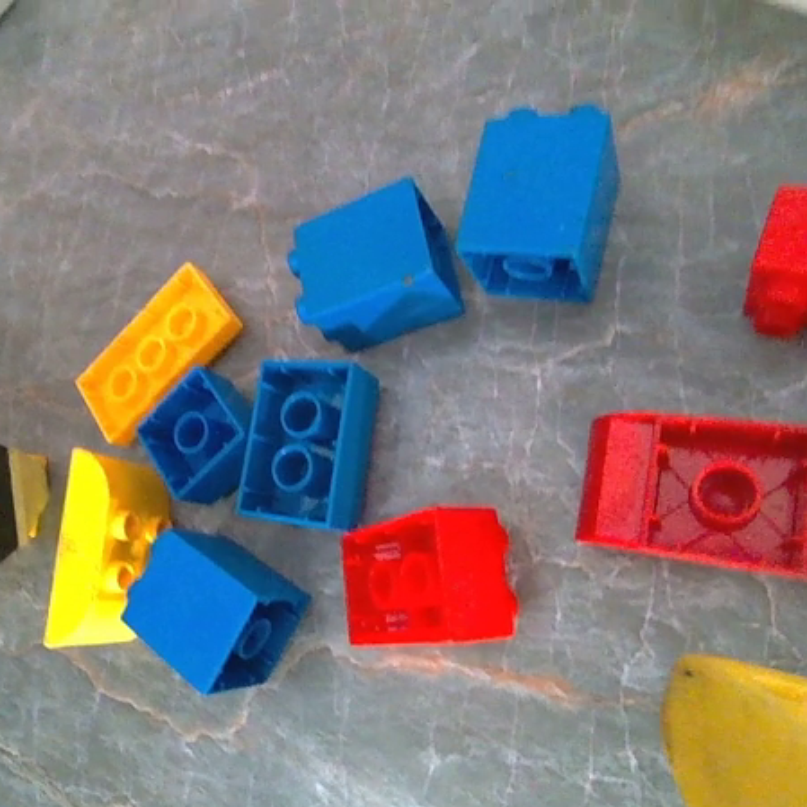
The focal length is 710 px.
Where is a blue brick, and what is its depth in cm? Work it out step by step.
Location: (545, 178)
Opposite edges: (519, 296), (560, 115)
Size in pixels = √((560 - 519)² + (296 - 115)²) = 186 px
Actual size ≈ 4.8 cm
Distance = focal length · actual size / size in pixels = 710 · 4.8 / 186 = 18.3 cm
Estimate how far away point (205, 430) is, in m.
0.221
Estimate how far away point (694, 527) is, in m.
0.162
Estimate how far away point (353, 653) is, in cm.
20.6
